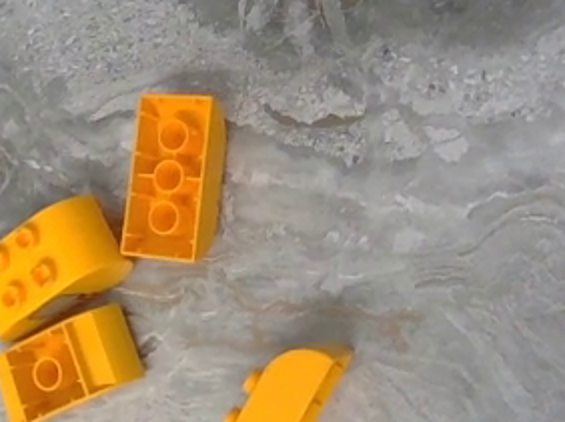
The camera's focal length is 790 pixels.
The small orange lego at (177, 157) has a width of 36 mm.
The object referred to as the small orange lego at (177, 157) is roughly 64 mm long.
